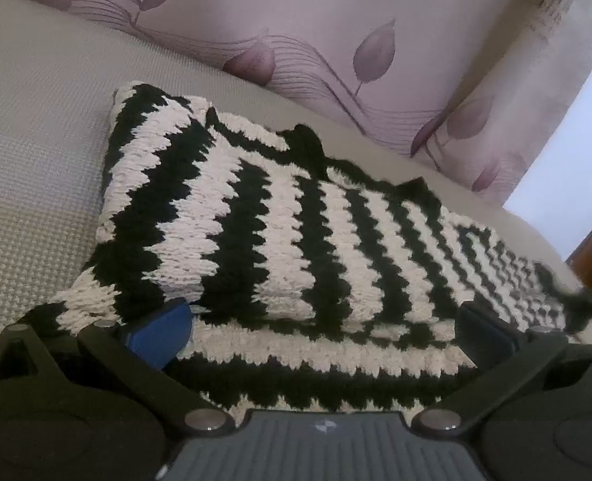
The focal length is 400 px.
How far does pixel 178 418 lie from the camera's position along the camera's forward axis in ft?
0.207

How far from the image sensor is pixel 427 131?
53.9 cm

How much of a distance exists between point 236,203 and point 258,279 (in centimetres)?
4.8

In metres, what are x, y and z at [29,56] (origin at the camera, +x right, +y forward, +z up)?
(-0.212, 0.240, 0.136)

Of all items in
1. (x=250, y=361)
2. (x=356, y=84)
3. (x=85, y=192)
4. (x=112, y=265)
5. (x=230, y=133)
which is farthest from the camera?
(x=356, y=84)

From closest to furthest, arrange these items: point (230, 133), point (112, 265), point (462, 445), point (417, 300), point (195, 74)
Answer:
point (462, 445)
point (112, 265)
point (417, 300)
point (230, 133)
point (195, 74)

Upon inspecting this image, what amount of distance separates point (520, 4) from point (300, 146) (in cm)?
38.2

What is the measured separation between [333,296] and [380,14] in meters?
0.382

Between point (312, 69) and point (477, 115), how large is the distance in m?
0.237

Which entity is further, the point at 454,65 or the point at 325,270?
the point at 454,65

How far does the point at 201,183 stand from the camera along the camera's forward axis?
7.53 inches

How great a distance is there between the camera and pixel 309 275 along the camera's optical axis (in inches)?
7.19

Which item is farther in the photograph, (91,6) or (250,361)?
(91,6)

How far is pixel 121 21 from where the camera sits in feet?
1.152

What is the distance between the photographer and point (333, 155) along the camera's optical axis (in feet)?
1.262

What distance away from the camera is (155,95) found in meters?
0.228

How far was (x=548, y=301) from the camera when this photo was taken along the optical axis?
1.089ft

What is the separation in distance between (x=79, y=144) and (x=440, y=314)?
23.0cm

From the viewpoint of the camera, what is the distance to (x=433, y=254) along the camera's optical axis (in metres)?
0.271

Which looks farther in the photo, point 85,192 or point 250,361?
point 85,192

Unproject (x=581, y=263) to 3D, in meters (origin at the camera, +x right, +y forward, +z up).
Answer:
(0.756, 0.884, -0.077)

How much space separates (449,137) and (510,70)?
0.132 meters

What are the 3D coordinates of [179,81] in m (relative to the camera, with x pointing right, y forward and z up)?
(-0.107, 0.335, 0.140)
